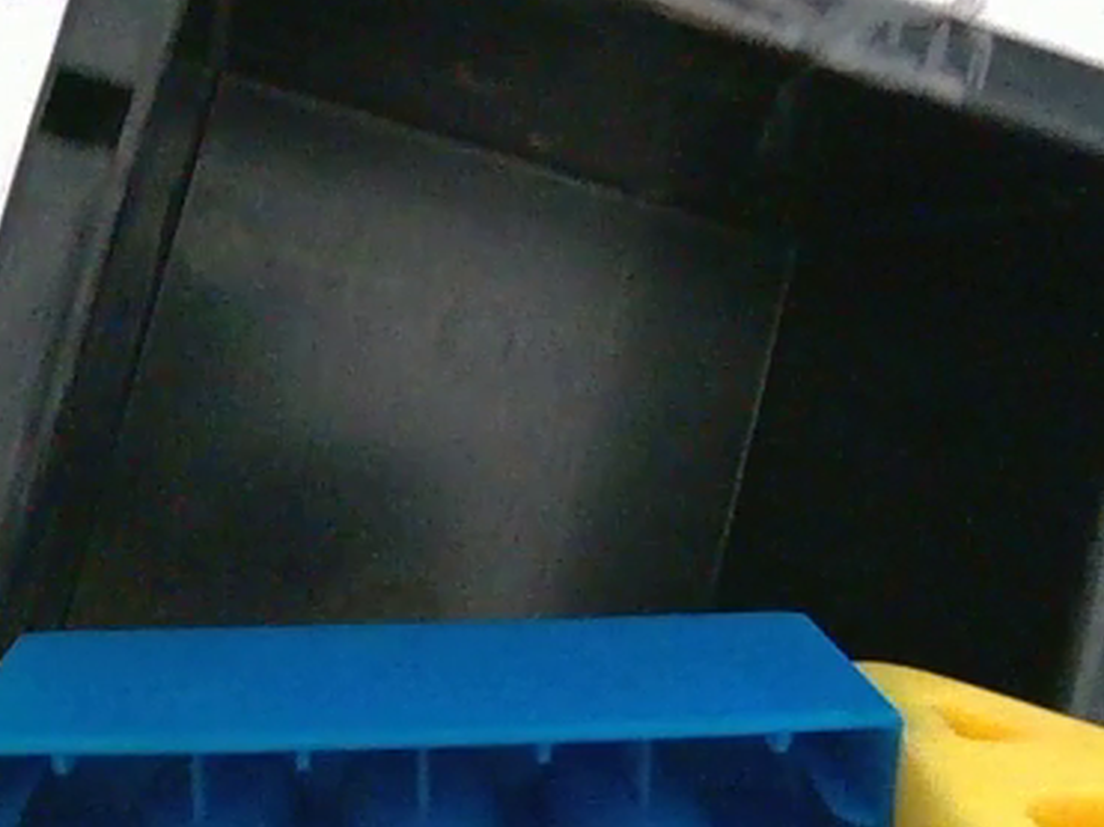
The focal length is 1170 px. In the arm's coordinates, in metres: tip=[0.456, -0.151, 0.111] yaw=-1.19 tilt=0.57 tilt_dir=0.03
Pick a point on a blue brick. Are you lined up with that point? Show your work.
Blue brick: pixel (418, 813)
Spot straight below the gripper: (424, 737)
Gap right in the image ≈ -0.005 m
Gap up in the image ≈ 0.001 m
Image right, in the arm's axes = (cos(yaw), sin(yaw)) = (cos(-1.19), sin(-1.19)) = (0.372, -0.928)
Image up, in the arm's axes = (-sin(yaw), cos(yaw)) = (0.928, 0.372)
Move = gap right × image right + gap up × image up = -0.005 × (0.372, -0.928) + 0.001 × (0.928, 0.372) = (-0.001, 0.005) m
Goal = tip + move = (0.456, -0.151) + (-0.001, 0.005) = (0.455, -0.146) m
Distance to move = √((-0.001)² + 0.005²) = 0.005 m
Lined up (within 0.02 m)? 0.005 < 0.02, so yes
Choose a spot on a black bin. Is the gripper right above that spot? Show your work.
Black bin: pixel (462, 322)
Spot straight below the gripper: (424, 737)
Gap right in the image ≈ 0.027 m
Gap up in the image ≈ 0.038 m
Image right, in the arm's axes = (cos(yaw), sin(yaw)) = (cos(-1.19), sin(-1.19)) = (0.372, -0.928)
Image up, in the arm's axes = (-sin(yaw), cos(yaw)) = (0.928, 0.372)
Move = gap right × image right + gap up × image up = 0.027 × (0.372, -0.928) + 0.038 × (0.928, 0.372) = (0.045, -0.011) m
Goal = tip + move = (0.456, -0.151) + (0.045, -0.011) = (0.501, -0.162) m
Distance to move = √(0.045² + (-0.011)²) = 0.046 m
Lined up (within 0.02 m)? 0.046 ≥ 0.02, so no
